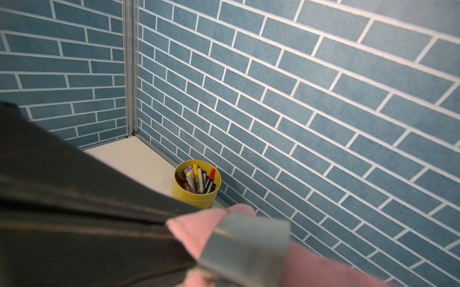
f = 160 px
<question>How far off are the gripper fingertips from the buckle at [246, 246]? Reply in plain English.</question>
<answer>4.5 centimeters in a straight line.</answer>
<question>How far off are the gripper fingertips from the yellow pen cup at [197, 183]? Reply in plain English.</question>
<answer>36.4 centimeters in a straight line.</answer>
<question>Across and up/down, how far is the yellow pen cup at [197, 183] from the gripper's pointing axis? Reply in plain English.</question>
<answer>It's 10.0 centimeters to the left and 19.1 centimeters down in the gripper's frame.</answer>
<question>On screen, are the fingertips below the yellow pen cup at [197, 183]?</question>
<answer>Yes.</answer>
